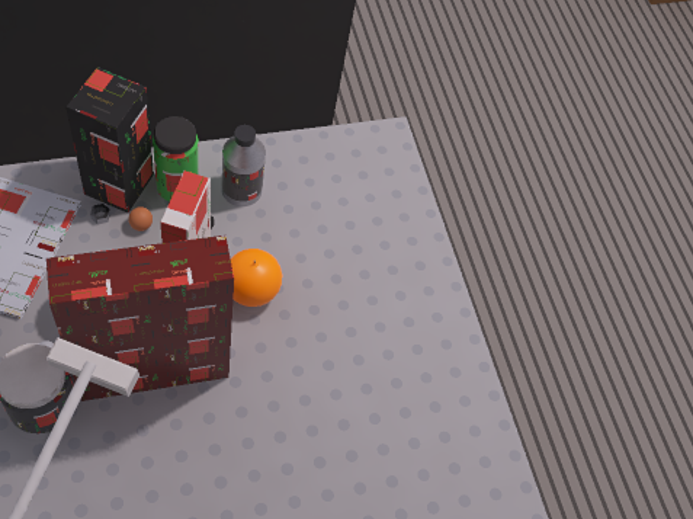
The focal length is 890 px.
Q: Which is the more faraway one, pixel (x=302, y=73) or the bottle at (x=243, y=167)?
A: Pixel (x=302, y=73).
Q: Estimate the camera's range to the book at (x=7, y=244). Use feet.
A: 4.1 ft.
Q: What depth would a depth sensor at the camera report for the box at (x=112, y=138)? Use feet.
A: 3.8 ft.
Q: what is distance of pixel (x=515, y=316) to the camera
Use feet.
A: 6.6 ft.
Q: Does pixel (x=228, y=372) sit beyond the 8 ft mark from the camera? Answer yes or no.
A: No.
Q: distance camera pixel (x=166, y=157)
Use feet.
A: 4.1 ft.
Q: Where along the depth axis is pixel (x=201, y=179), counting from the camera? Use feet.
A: 3.8 ft.
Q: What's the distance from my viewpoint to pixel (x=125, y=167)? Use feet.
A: 4.1 ft.
